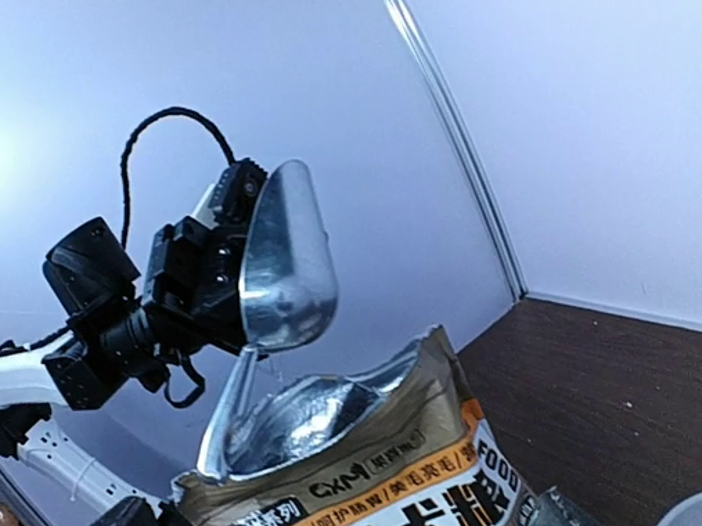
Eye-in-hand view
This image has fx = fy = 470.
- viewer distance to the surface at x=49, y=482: 60.5 cm.
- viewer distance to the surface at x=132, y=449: 65.9 cm.
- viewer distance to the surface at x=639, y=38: 47.7 cm.
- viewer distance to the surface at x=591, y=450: 48.9 cm.
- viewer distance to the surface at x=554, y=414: 58.0 cm.
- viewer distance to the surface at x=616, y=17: 48.7 cm.
